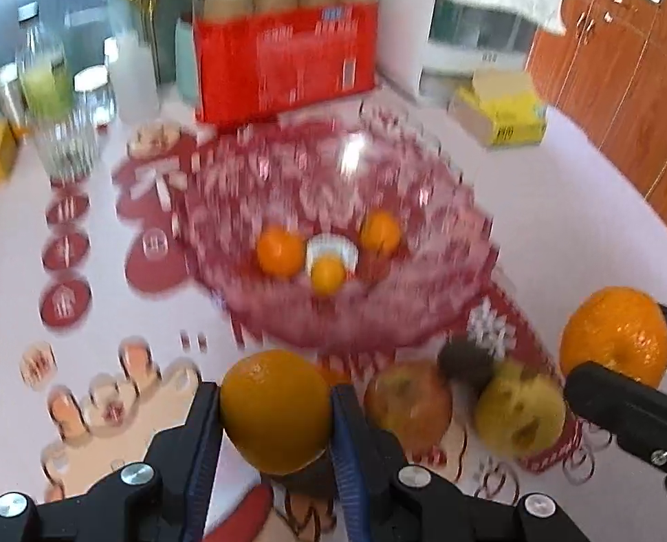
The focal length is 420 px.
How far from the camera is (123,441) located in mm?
269

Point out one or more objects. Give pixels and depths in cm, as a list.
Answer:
- red carton [285,61]: 50.1 cm
- yellow tissue box [502,113]: 56.2 cm
- small orange [275,410]: 10.2 cm
- yellow pear [519,413]: 26.6 cm
- white appliance [464,9]: 51.4 cm
- apple [409,406]: 26.7 cm

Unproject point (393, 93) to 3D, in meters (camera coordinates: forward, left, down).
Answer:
(0.652, -0.106, -0.290)

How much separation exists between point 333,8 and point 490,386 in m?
0.49

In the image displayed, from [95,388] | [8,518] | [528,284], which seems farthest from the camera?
[528,284]

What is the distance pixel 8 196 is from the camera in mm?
414

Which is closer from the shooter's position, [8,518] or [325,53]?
[8,518]

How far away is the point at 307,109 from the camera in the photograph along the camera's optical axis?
0.58 meters

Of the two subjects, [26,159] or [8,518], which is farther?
[26,159]

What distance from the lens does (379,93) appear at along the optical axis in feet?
2.12

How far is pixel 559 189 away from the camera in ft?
1.81

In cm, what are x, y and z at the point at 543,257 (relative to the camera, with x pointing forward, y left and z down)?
(45.7, -25.0, -1.8)

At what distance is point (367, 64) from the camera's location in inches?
23.25

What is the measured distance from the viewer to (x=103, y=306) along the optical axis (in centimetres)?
34.0

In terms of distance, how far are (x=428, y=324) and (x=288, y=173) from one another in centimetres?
22.6

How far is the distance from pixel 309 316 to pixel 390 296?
75 mm

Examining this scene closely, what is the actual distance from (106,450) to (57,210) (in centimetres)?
29.5

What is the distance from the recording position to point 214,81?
1.556 feet
